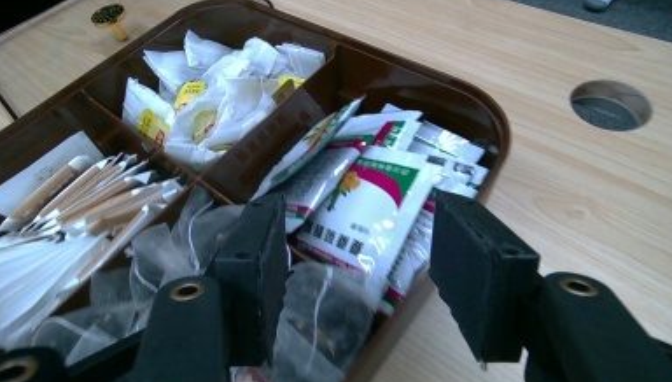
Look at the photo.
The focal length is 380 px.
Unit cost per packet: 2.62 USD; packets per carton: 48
From where the camera sits, does the red-and-green sachets at (x=364, y=202) lie nearer than point (x=67, y=93)?

Yes.

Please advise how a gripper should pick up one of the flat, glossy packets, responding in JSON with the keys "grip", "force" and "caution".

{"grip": "pinch one packet by its edge", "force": "gentle", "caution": "avoid puncturing the packet or lifting its neighbours"}

dist the red-and-green sachets at (x=364, y=202) to point (x=67, y=93)?

My estimate is 210 mm.

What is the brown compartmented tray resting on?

The tray is resting on a table with a light wood-grain surface.

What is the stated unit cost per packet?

2.62 USD

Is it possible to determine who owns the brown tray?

No, the photo cannot show that.

